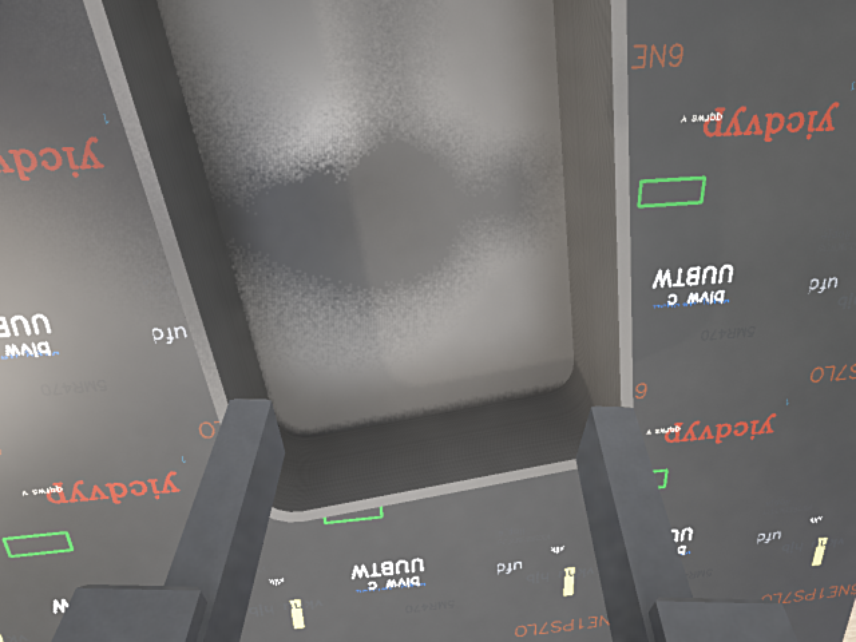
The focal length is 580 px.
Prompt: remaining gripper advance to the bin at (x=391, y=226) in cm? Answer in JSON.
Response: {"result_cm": 16.2}

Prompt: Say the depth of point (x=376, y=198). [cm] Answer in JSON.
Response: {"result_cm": 27.7}

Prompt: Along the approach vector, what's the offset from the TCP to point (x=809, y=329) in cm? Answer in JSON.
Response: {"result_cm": 17.0}

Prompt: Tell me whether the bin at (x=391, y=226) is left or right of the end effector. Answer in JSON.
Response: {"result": "left"}

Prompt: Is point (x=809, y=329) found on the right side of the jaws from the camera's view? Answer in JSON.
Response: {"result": true}

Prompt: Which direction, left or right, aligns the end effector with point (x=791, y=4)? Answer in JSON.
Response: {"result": "right"}

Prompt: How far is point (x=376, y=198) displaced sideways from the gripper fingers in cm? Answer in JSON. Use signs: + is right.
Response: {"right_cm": -2.8}

